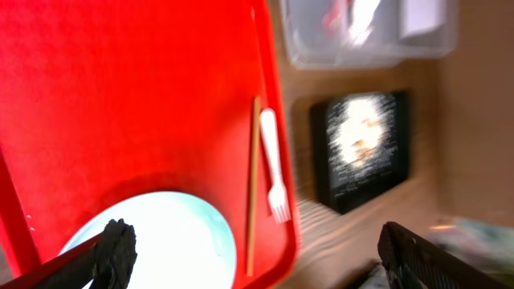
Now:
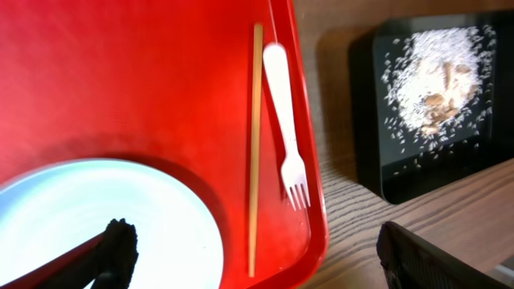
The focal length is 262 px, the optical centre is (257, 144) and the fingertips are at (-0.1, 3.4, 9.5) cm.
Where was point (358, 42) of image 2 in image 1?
[315, 109]
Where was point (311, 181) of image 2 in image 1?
[289, 201]
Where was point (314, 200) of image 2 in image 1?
[290, 215]
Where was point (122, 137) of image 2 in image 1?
[168, 175]
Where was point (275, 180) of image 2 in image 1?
[264, 202]
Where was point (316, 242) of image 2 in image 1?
[291, 247]
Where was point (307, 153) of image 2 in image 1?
[286, 182]
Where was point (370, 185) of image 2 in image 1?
[325, 202]
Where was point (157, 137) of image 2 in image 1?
[191, 174]
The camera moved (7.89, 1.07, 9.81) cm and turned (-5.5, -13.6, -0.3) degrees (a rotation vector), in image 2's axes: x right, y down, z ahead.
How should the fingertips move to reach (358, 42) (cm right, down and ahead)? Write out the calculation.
In image 1: (315, 109)
Lens distortion: small
Without the rotation = (315, 109) rotated by (5.5, 13.6, 0.3) degrees = (387, 79)
Shift in y = 79 − 42 = 37 px
Pixels from centre = 79 − 144 = -65 px
Depth = (focal length × move down − pixels from centre × move ahead) / shift = (262 × 1.07 − (-65) × 9.81) / 37 = (280.34 − (-637.65)) / 37 = 917.99 / 37 = 24.8 cm
Right of the camera = (x − centre x) × depth / focal length = (358 − 257) × 24.8 / 262 = 9.6 cm
Down from the camera = (y − centre y) × depth / focal length = (42 − 144) × 24.8 / 262 = -9.7 cm
Offset = (right, down, depth) − fingertips = (9.6, -9.7, 24.8) − (-0.1, 3.4, 9.5) = (9.7, -13.1, 15.3) cm
Would closing now pinch that exact spot? no
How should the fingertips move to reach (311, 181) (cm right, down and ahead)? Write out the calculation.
In image 1: (289, 201)
Lens distortion: small
Without the rotation = (289, 201) rotated by (5.5, 13.6, 0.3) degrees = (354, 178)
Shift in x = 354 − 311 = 43 px
Pixels from centre = 354 − 257 = 97 px
Depth = (focal length × move right − pixels from centre × move ahead) / shift = (262 × 7.89 − 97 × 9.81) / 43 = (2067.18 − 951.57) / 43 = 1115.61 / 43 = 25.9 cm
Right of the camera = (x − centre x) × depth / focal length = (311 − 257) × 25.9 / 262 = 5.3 cm
Down from the camera = (y − centre y) × depth / focal length = (181 − 144) × 25.9 / 262 = 3.7 cm
Offset = (right, down, depth) − fingertips = (5.3, 3.7, 25.9) − (-0.1, 3.4, 9.5) = (5.4, 0.3, 16.4) cm
Would closing now pinch that exact spot? no
